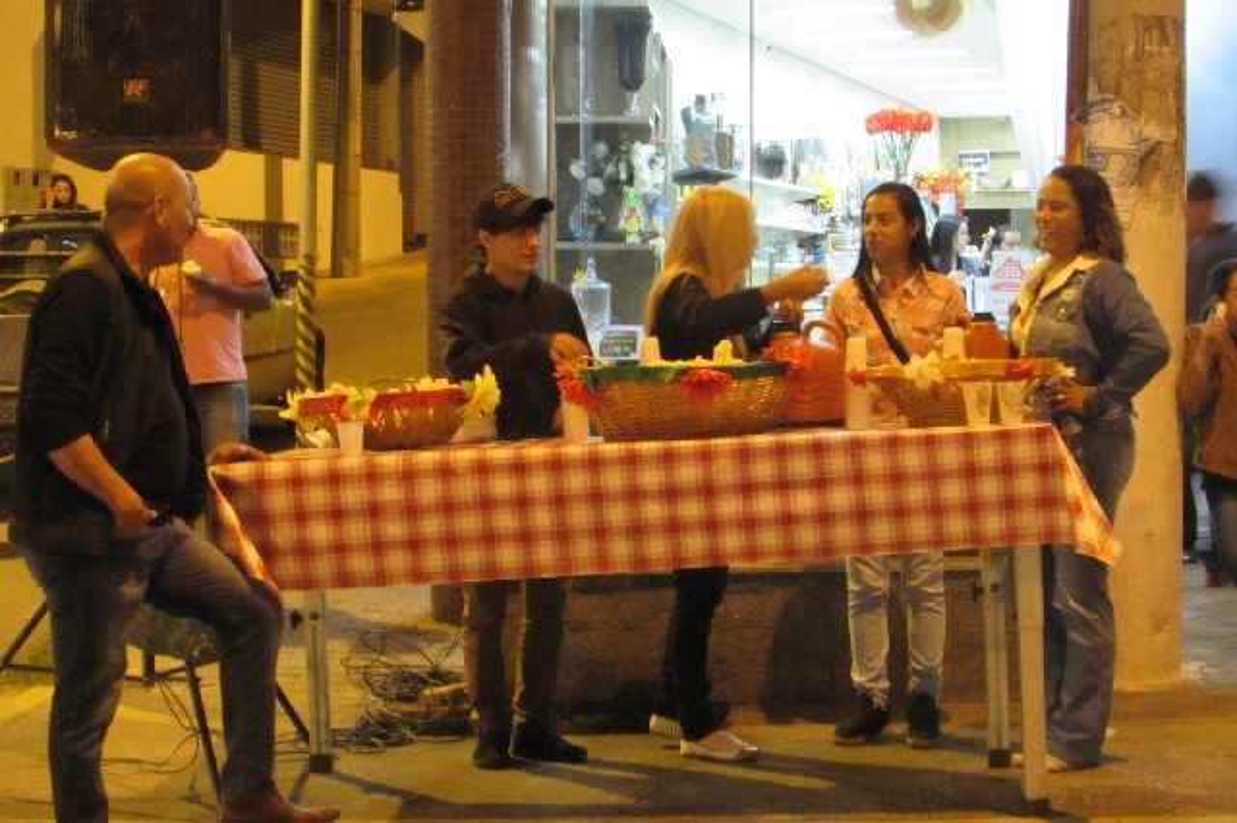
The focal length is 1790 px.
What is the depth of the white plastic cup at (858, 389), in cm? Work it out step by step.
Edge pixels: (858, 337), (858, 430)
True size ≈ 25.9 cm
Size in pixels = 430 − 337 = 93 px
Depth = focal length × true size ÷ size in pixels = 1790 × 25.9 ÷ 93 = 498.5 cm
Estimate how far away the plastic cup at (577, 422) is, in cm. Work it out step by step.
Edge pixels: (572, 402), (572, 443)
True size ≈ 11.0 cm
Size in pixels = 443 − 402 = 41 px
Depth = focal length × true size ÷ size in pixels = 1790 × 11.0 ÷ 41 = 480.2 cm
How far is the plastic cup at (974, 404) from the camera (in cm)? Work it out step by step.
Edge pixels: (976, 381), (976, 427)
True size ≈ 12.3 cm
Size in pixels = 427 − 381 = 46 px
Depth = focal length × true size ÷ size in pixels = 1790 × 12.3 ÷ 46 = 478.6 cm
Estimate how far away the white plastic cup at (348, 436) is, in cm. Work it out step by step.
Edge pixels: (350, 420), (350, 456)
True size ≈ 9.8 cm
Size in pixels = 456 − 420 = 36 px
Depth = focal length × true size ÷ size in pixels = 1790 × 9.8 ÷ 36 = 487.3 cm
